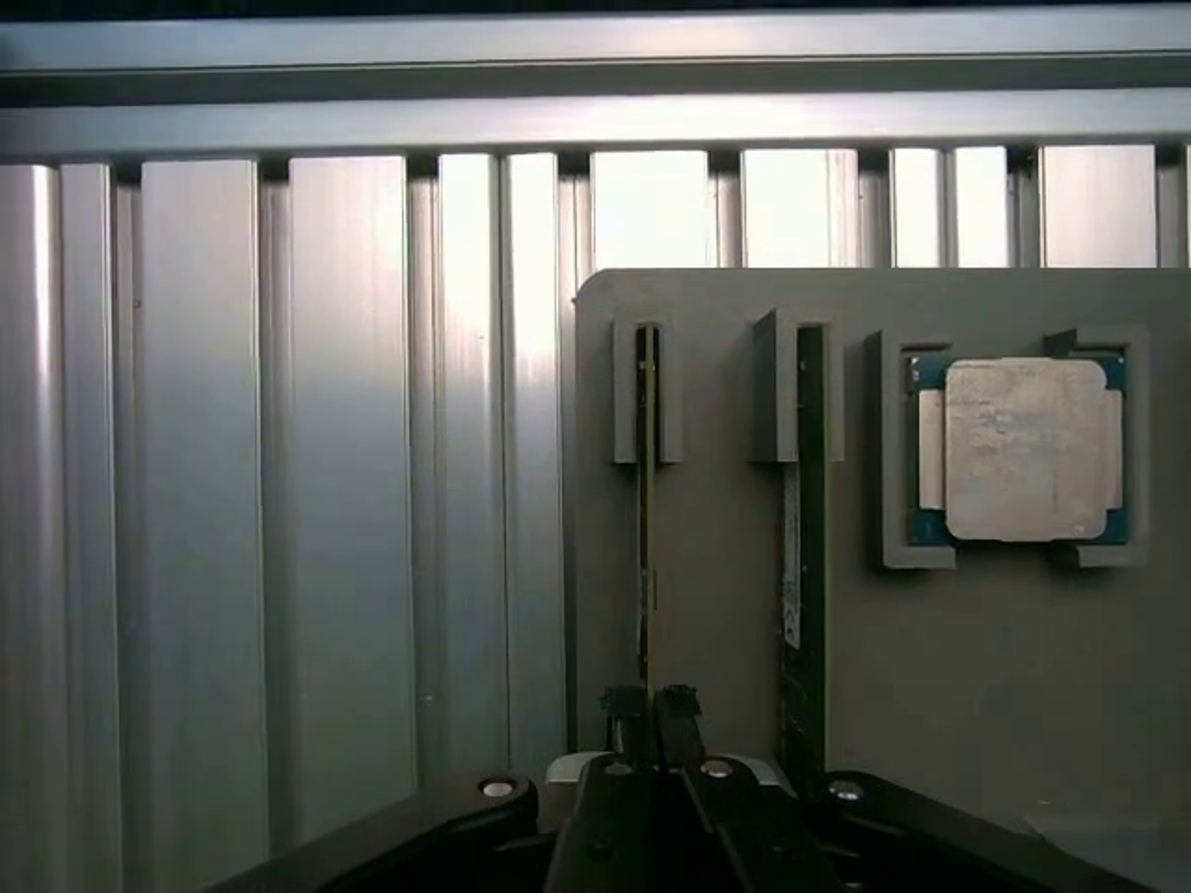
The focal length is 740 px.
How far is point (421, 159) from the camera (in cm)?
19.7
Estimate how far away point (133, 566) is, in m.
0.194
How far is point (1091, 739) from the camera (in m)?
0.185
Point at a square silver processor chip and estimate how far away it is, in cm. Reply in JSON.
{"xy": [1024, 454], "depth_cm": 17.2}
